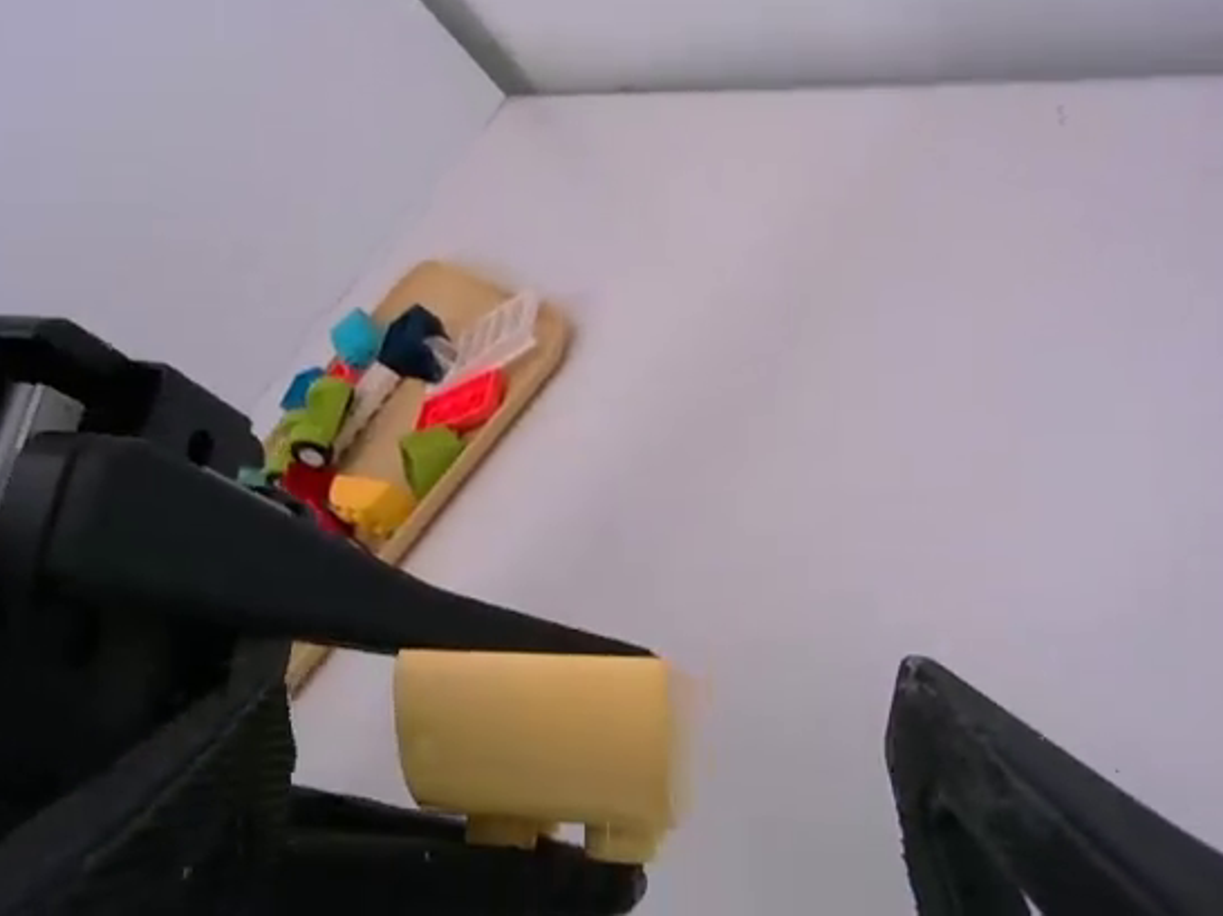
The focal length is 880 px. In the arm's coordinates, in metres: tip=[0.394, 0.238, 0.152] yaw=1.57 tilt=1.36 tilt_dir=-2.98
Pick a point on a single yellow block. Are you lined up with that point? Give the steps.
Single yellow block: at (536, 726)
Where the gripper would land if lowered vertically: (642, 746)
Error right in the image ~ -0.010 m
Error up in the image ~ 0.003 m
Image right, in the arm's axes = (cos(yaw), sin(yaw)) = (cos(1.57), sin(1.57)) = (0.001, 1.000)
Image up, in the arm's axes = (-sin(yaw), cos(yaw)) = (-1.000, 0.001)
Move = error right * image right + error up * image up = -0.010 * (0.001, 1.000) + 0.003 * (-1.000, 0.001) = (-0.003, -0.010) m
New position = tip + move = (0.394, 0.238) + (-0.003, -0.010) = (0.391, 0.228) m
Length of the move = sqrt((-0.003)**2 + (-0.010)**2) = 0.010 m
Lined up (within 0.02 m)? 0.010 < 0.02, so yes
